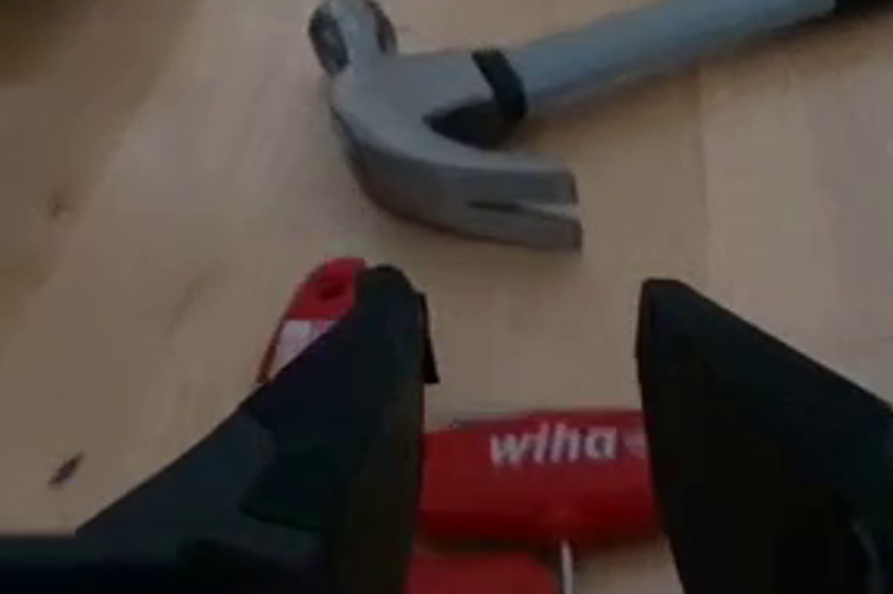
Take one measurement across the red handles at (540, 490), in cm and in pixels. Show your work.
Physical span ≈ 2.6 cm
Endpoints: (540, 413), (540, 548)
Span in pixels = 548 - 413 = 135 px
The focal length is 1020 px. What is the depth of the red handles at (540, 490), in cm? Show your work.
Depth = focal length × physical span / span in pixels = 1020 × 2.6 / 135 = 19.6 cm
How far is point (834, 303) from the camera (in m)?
0.224
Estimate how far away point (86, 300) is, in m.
0.268
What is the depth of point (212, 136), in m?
0.309
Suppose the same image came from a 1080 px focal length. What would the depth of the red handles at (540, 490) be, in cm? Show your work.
Depth = focal length × physical span / span in pixels = 1080 × 2.6 / 135 = 20.8 cm
